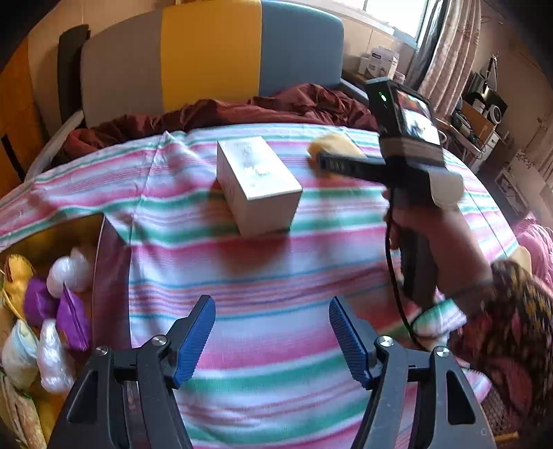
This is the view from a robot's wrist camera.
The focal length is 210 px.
What's the camera depth reading for the surface at column 419, row 196?
A: 212 millimetres B: 361 millimetres C: 616 millimetres D: 124 millimetres
-> D: 124 millimetres
How far away from the viewer does the surface at column 180, row 187 sit?
A: 71 millimetres B: 225 millimetres C: 400 millimetres D: 126 millimetres
-> B: 225 millimetres
in the picture how much farther away the surface at column 221, row 179 is than the surface at column 174, row 299
A: 101 millimetres B: 34 millimetres C: 59 millimetres
-> C: 59 millimetres
Which is nearer to the camera, would you say: the surface at column 333, row 223 or the surface at column 350, row 88?
A: the surface at column 350, row 88 B: the surface at column 333, row 223
-> B: the surface at column 333, row 223
How distant is the surface at column 333, row 223 from the surface at column 350, row 88?
A: 6855 millimetres B: 817 millimetres C: 3373 millimetres D: 1660 millimetres
-> B: 817 millimetres
Depth of the surface at column 420, row 179 from the viewer?
A: 72 millimetres B: 117 millimetres
-> B: 117 millimetres
How far apart are the surface at column 221, row 179 and the surface at column 174, row 299 in real space, point to point?
A: 84 millimetres B: 130 millimetres
-> B: 130 millimetres
